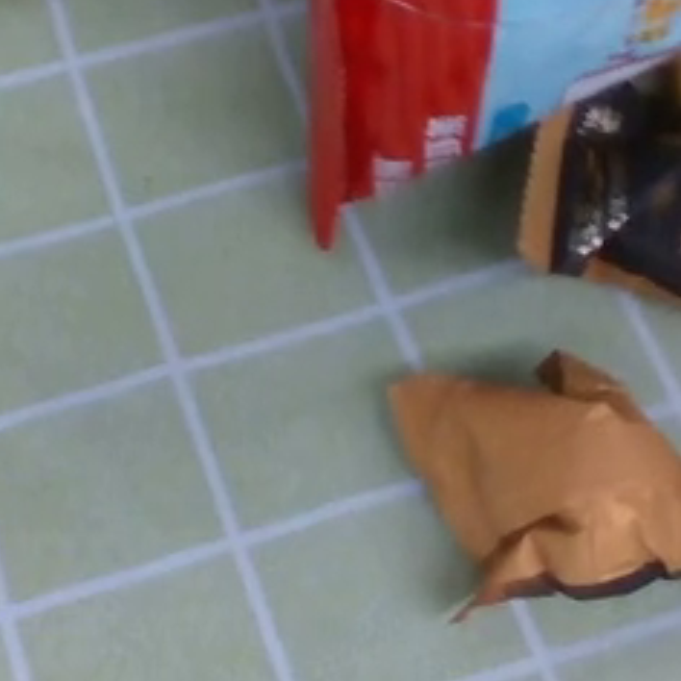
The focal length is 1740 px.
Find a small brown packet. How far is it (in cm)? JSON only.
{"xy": [561, 489], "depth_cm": 32.1}
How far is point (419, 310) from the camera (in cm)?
37.5
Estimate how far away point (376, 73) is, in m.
0.345
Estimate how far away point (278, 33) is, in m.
0.414
